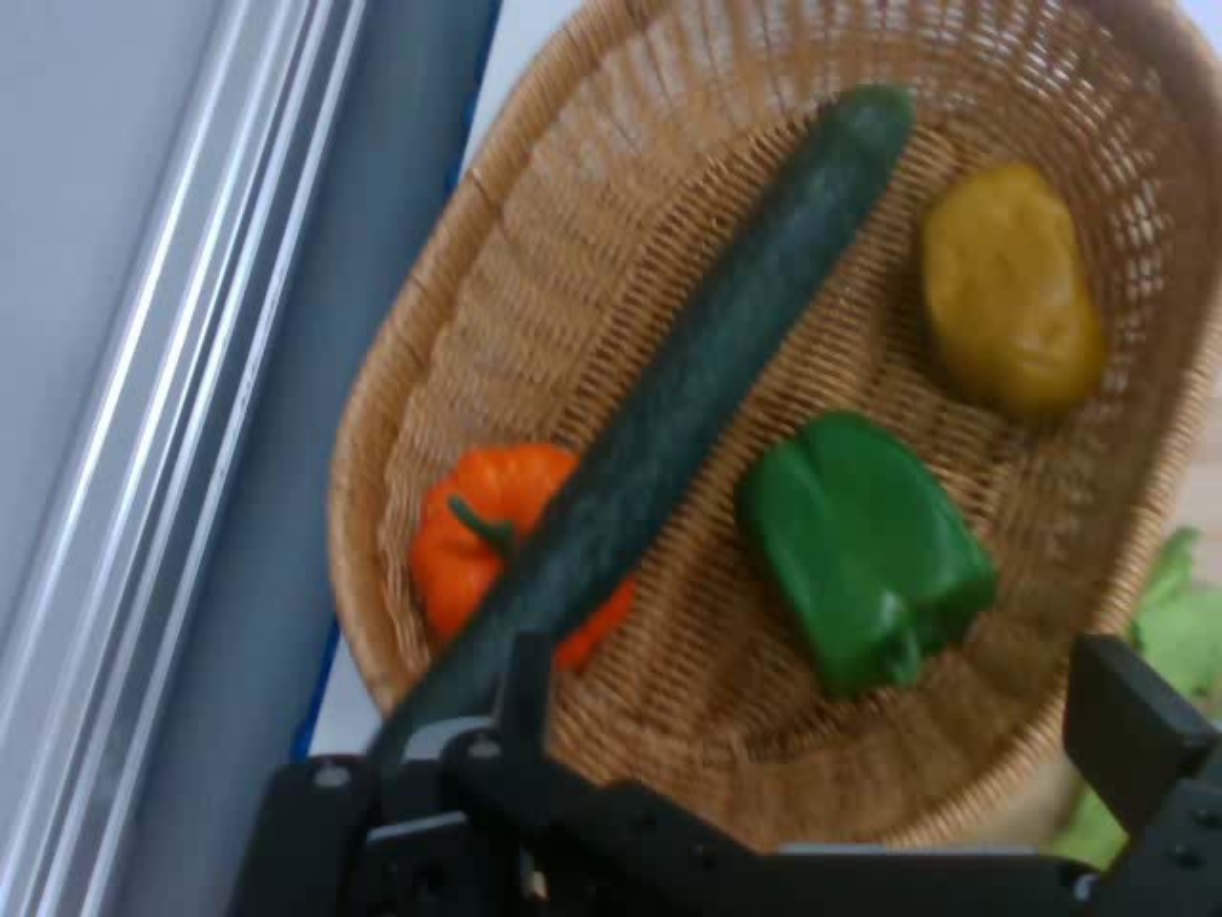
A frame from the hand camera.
### What's the minimum gripper opening that fits around the green pepper at [884, 577]?
5.8 centimeters

### What would the yellow pepper at [1016, 323] measure tip to tip?
8.7 centimeters

### How far away does the green pepper at [884, 577] sit from the point where this was shot?
34.5 centimeters

